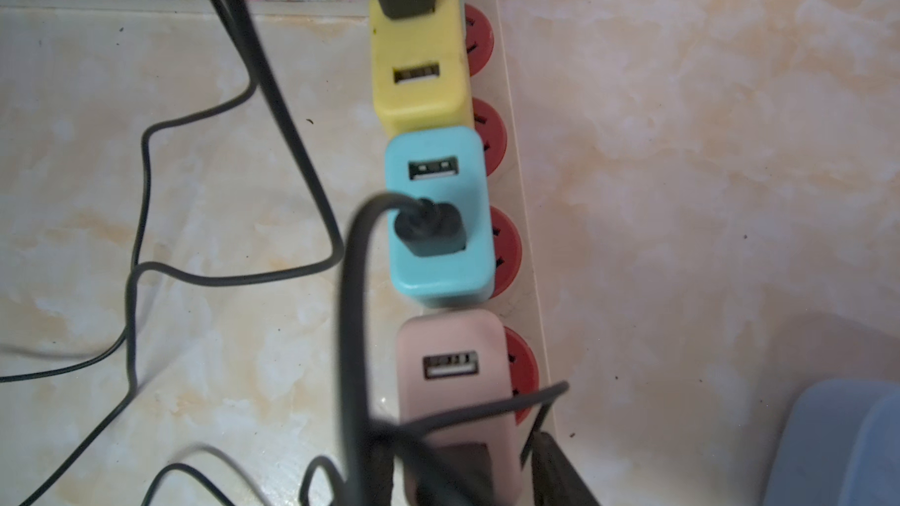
<question>Is the closest approach of the TCP's axis to the cyan charger seen at [440, 275] within 30 millimetres? Yes or no?</question>
<answer>no</answer>
<question>My fingers need to get to the yellow charger seen at [420, 100]. Left or right, up or down, forward or back, by how much each? [mm] A rough figure will do. Digits only. Use signs: + is left and up and forward.</question>
<answer>+12, +85, +35</answer>
<question>TCP to the pink charger seen at [452, 392], side/vertical/depth components? [mm] A rough figure will do. Digits only. Positive means left and up and forward.</question>
<answer>+3, +31, -7</answer>
